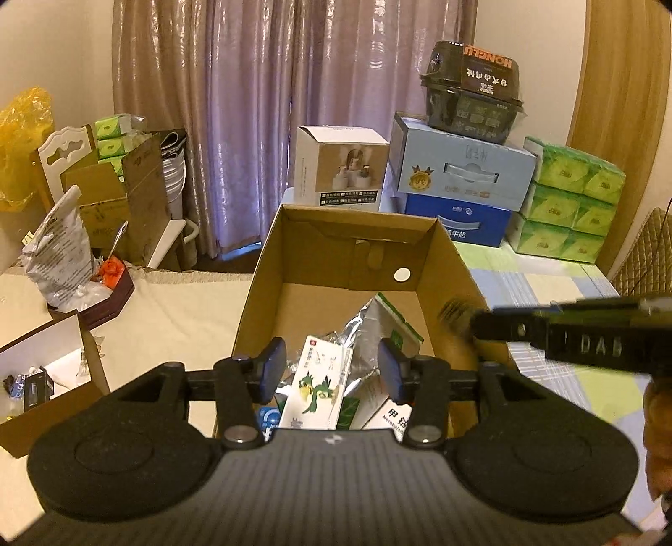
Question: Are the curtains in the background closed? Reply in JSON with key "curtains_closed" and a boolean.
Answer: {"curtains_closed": true}

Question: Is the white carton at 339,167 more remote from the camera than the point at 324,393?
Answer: yes

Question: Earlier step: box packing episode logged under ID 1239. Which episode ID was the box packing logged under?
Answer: The box packing was logged under episode ID 1239.

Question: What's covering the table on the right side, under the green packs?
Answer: A pastel checked tablecloth

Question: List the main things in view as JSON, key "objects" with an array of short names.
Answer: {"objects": ["open cardboard box", "white box with green print", "silver pouch", "green tissue packs", "light blue box", "dark blue box", "black food container", "yellow plastic bag", "curtains", "white chair", "black gripper"]}

